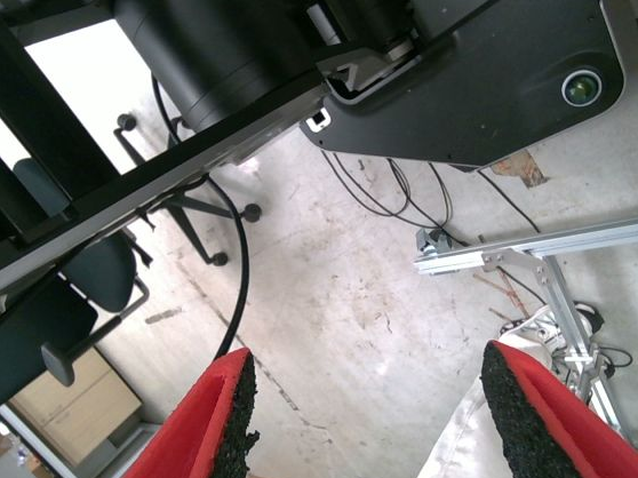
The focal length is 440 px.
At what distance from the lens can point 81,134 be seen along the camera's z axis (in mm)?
266

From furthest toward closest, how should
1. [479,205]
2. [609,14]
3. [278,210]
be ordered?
[278,210] → [479,205] → [609,14]

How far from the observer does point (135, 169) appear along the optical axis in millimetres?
275

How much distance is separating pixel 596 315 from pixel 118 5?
118.4 cm

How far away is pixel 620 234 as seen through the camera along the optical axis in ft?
2.779

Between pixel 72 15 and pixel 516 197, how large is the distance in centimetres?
99.5

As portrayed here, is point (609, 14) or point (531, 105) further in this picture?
point (531, 105)

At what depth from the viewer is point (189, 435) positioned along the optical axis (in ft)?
0.232

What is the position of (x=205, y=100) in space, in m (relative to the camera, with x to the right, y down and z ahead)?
(-0.089, -0.109, 0.352)

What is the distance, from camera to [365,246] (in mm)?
1475

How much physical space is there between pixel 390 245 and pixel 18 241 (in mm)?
1233

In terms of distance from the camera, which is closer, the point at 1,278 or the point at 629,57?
the point at 1,278

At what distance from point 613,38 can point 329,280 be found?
122.1 centimetres

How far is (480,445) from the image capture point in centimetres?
86.4

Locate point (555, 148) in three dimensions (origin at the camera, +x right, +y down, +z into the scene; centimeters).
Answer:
(52.1, -20.0, 95.9)

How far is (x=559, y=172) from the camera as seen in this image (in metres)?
0.978

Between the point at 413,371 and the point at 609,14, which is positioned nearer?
the point at 609,14

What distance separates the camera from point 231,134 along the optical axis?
0.314 metres

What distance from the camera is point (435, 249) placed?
3.991 feet

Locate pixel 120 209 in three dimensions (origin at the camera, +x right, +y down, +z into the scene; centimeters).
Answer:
(-12.0, -1.8, 27.1)

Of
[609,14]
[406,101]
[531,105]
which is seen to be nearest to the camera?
[609,14]

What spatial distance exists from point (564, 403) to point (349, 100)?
781mm

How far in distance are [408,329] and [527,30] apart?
1.120 metres
